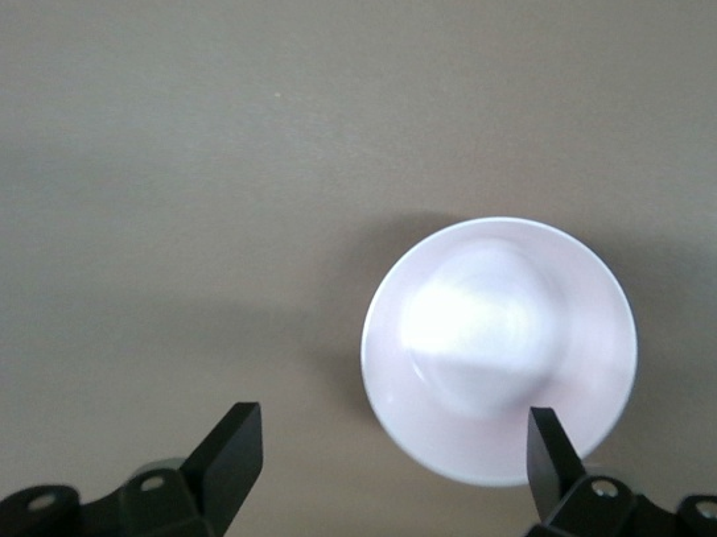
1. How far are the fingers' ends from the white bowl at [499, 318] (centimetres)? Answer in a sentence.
That's about 10.8 centimeters.
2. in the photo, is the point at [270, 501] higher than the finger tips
No.
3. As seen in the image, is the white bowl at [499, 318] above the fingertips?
Yes.
